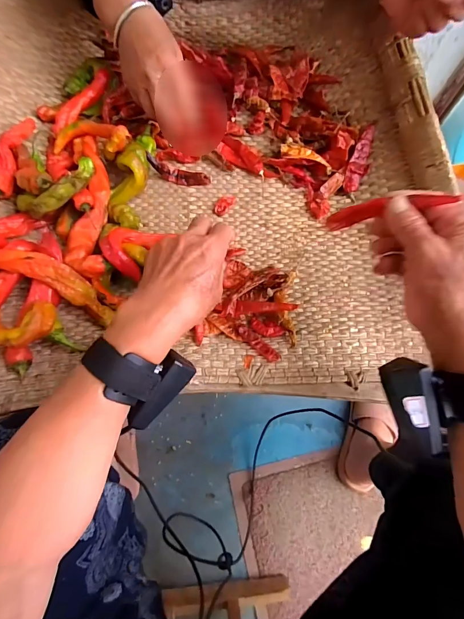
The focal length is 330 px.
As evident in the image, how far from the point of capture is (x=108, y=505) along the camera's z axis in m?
0.300

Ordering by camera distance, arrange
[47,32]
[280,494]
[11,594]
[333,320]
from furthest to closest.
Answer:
1. [280,494]
2. [47,32]
3. [333,320]
4. [11,594]

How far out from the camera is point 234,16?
51.4 centimetres

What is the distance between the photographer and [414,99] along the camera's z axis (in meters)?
0.422

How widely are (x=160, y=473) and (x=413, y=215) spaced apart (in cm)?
65.4

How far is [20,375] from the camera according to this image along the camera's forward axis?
321 millimetres

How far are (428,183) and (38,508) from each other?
48.9 centimetres

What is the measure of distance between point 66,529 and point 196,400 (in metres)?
0.508

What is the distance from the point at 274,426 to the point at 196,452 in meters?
0.174

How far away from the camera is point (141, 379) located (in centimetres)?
24.0

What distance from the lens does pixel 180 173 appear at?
1.452ft

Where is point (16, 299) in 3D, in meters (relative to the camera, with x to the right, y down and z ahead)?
(-0.241, -0.011, 0.373)

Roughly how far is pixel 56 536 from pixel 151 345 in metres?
0.136

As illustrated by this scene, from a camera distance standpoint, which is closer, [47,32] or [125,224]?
[125,224]

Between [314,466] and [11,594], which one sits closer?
[11,594]

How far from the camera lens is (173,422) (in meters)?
0.712

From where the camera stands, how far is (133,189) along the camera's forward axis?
0.417m

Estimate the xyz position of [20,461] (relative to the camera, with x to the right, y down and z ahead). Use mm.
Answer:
(-136, 98, 214)

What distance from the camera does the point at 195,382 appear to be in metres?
0.344

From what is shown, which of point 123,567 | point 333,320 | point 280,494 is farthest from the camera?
point 280,494

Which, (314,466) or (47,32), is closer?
(47,32)

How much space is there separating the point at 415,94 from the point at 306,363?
0.367 metres

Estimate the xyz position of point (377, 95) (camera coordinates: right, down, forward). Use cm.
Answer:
(20.1, -29.6, 46.3)
